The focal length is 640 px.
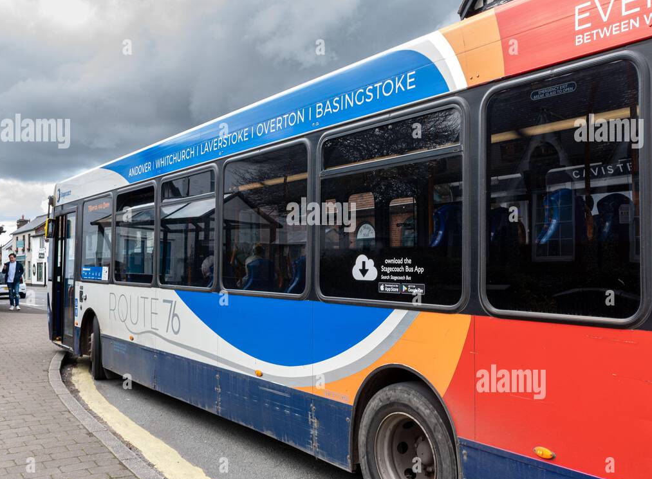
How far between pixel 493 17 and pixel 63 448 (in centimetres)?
480

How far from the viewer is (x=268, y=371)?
5.28 meters

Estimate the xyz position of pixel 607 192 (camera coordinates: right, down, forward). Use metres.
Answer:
(1.32, -0.22, 2.99)

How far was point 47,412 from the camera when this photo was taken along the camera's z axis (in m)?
6.84

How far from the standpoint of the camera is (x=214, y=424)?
6.69 meters

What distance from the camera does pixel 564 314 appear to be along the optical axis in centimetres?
309

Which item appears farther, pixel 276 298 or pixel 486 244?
pixel 276 298

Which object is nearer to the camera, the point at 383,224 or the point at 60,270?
the point at 383,224

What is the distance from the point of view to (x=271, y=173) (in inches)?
213

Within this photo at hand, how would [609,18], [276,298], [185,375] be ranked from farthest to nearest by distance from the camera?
[185,375] → [276,298] → [609,18]

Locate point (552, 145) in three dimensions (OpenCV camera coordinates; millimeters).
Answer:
(1137, -472, 3204)

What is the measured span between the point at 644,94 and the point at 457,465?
2178mm

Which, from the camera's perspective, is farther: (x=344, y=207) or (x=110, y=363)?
(x=110, y=363)

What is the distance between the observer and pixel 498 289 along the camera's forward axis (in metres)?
3.43

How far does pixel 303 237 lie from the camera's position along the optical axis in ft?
16.3

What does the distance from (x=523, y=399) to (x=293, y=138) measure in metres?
2.84

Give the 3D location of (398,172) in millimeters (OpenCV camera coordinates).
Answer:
(468, -435, 4140)

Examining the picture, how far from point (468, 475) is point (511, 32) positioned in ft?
8.03

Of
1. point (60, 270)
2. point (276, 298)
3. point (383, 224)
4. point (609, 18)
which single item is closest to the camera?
point (609, 18)

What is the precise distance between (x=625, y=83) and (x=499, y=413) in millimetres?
1747

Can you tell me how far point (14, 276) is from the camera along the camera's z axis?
78.8ft

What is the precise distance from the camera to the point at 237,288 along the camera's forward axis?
579 centimetres

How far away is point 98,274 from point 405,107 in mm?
6399
